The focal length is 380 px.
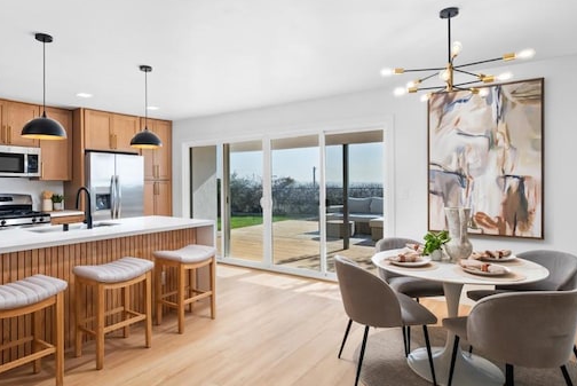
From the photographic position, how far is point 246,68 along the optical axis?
3.54 m

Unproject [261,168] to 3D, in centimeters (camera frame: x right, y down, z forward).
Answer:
(-40, -35, 547)

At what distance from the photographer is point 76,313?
2.72 metres

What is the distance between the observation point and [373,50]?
316 centimetres

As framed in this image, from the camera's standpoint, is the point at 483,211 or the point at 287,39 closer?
the point at 287,39

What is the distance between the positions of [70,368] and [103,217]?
308cm

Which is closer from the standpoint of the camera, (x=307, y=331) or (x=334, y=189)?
(x=307, y=331)

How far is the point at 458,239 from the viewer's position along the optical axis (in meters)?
2.67

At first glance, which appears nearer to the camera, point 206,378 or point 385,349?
point 206,378

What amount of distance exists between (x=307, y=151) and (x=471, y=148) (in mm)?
1959

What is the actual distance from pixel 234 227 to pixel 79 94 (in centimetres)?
282

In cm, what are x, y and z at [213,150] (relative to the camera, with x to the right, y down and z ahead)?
(-122, -69, 602)

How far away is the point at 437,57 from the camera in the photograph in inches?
133

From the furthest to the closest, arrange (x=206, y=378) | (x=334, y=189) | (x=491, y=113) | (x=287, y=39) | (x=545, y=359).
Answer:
(x=334, y=189) > (x=491, y=113) > (x=287, y=39) > (x=206, y=378) > (x=545, y=359)

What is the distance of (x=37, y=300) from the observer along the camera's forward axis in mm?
2060

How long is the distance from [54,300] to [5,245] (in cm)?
47

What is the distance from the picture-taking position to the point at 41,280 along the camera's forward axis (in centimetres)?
227

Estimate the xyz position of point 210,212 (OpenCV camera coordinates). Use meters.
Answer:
(-1.29, 0.31, 6.09)

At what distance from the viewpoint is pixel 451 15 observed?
250 centimetres

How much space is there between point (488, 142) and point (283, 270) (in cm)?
294

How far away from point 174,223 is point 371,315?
1970 millimetres

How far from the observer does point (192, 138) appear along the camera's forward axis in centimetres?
612

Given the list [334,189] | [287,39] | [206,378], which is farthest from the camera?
[334,189]
